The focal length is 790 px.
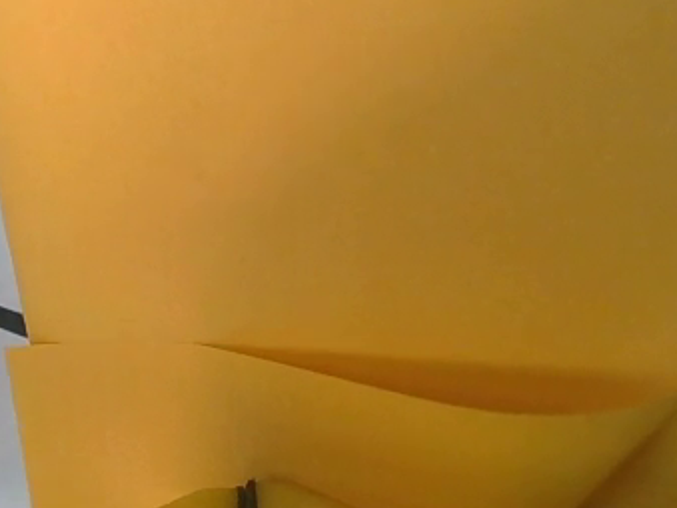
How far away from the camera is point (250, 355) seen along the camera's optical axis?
0.297ft

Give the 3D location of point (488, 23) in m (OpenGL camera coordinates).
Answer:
(0.012, 0.018, -0.064)

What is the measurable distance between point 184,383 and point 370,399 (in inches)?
1.11

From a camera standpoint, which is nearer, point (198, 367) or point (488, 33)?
point (488, 33)

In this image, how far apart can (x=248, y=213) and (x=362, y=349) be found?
0.063 feet

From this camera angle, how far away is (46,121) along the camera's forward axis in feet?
0.34

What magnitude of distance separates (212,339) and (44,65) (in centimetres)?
4.3

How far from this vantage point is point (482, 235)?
0.07 m

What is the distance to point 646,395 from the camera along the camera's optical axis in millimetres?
64

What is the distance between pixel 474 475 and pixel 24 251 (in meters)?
0.07

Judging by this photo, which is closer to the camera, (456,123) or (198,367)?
(456,123)

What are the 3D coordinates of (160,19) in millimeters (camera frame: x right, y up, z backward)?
(-20, 26, -86)

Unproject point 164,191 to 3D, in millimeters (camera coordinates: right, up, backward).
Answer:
(-21, 8, -92)

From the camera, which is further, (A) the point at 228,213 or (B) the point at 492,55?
(A) the point at 228,213

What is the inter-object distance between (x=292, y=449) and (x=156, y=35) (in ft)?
0.16

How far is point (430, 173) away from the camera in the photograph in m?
0.07

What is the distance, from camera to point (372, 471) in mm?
84

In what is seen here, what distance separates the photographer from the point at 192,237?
3.60 inches

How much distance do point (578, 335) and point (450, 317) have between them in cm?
1.2

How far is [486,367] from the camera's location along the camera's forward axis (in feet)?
0.24

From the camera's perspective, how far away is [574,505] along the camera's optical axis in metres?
0.07
